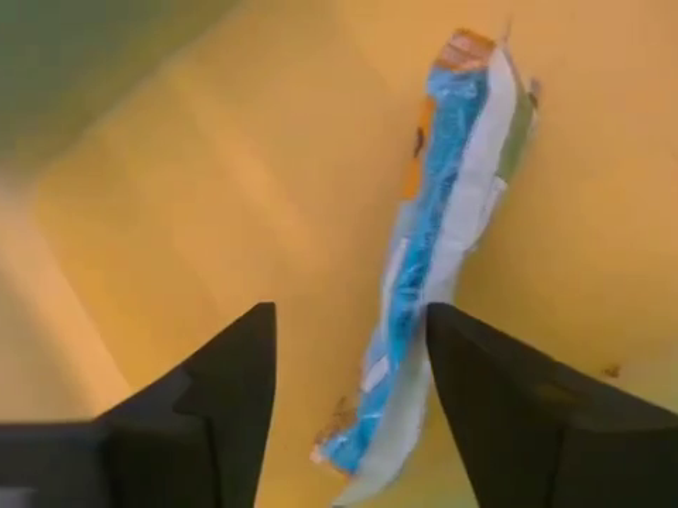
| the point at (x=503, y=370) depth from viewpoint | 3 in |
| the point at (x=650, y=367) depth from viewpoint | 5 in |
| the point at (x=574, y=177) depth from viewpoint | 6 in |
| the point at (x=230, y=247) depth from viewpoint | 6 in |
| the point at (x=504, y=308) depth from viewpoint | 6 in |
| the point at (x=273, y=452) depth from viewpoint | 6 in |
